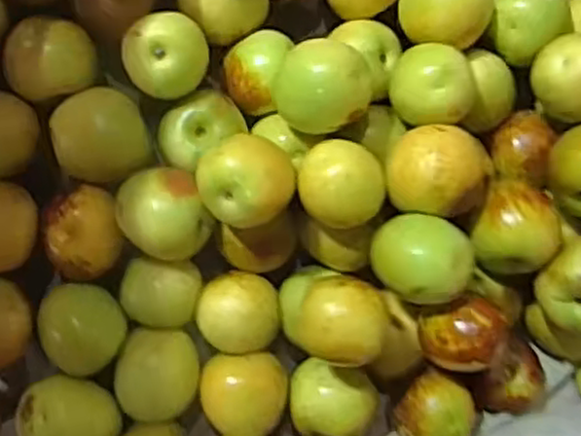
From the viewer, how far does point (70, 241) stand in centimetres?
32.1

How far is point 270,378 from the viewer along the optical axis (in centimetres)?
34.4

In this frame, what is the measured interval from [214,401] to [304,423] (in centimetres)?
4.5

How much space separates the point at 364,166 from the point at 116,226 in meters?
0.116

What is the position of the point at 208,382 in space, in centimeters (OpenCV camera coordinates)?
(-3.9, 7.9, 34.1)

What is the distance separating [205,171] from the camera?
30.3 cm

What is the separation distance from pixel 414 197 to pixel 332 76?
0.063 metres

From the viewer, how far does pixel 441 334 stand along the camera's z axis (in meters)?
0.316

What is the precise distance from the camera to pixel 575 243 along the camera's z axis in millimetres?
329

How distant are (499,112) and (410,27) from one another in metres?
0.061

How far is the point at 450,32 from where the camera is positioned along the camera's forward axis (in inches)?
13.00

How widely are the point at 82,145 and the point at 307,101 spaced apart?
10.2 cm

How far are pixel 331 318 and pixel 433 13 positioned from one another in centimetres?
14.6

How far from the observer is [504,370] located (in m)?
0.352

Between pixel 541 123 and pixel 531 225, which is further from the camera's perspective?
pixel 541 123

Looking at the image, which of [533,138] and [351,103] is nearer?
[351,103]

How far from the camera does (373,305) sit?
0.302 m

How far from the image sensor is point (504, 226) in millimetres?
319

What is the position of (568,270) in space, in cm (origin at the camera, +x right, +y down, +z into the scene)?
(12.5, 2.3, 32.1)

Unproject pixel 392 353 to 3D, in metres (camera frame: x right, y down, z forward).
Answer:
(0.050, 0.066, 0.346)
